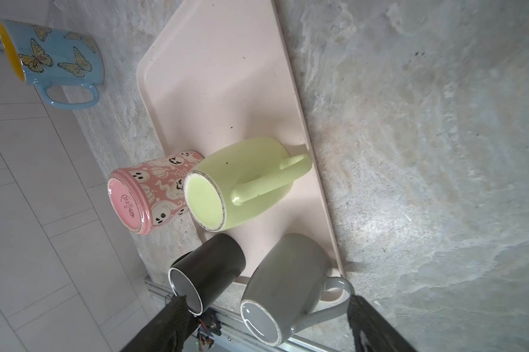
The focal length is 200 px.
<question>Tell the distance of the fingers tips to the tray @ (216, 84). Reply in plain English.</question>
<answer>The gap is 25.6 cm.</answer>
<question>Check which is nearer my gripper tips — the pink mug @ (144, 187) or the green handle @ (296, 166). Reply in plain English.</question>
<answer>The green handle is closer.</answer>
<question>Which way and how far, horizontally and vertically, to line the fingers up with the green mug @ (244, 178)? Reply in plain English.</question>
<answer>Slide 1.8 cm to the left and 1.7 cm up.</answer>
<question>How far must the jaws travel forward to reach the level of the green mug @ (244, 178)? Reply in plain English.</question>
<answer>10.6 cm along the approach axis.</answer>
